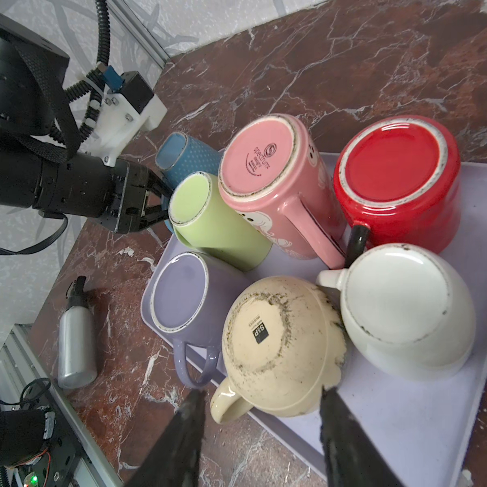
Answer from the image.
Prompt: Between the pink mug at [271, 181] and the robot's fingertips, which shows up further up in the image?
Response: In the image, the pink mug at [271, 181] appears further up.

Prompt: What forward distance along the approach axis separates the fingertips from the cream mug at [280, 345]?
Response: I'd say 2.9 inches.

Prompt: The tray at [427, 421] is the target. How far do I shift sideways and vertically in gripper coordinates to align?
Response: To center the tray at [427, 421] on the tool axis, the gripper moves 4.9 inches to the right and 4.3 inches down.

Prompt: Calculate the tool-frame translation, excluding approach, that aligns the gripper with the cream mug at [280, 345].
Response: To line the gripper up with the cream mug at [280, 345] in its own frame, it should move 0.6 inches to the right and 2.0 inches down.

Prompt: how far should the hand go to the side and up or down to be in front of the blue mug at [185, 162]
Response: 3.1 inches to the left and 1.1 inches up, then it's aligned.

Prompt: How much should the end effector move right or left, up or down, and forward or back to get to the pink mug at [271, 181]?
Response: The fingertips need to go 0.5 inches to the right, 1.4 inches up and 5.6 inches forward.

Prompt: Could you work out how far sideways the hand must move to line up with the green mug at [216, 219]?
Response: 1.5 inches to the left, more or less.

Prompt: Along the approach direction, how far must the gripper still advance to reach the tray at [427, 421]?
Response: Roughly 2.4 inches ahead of the tips.

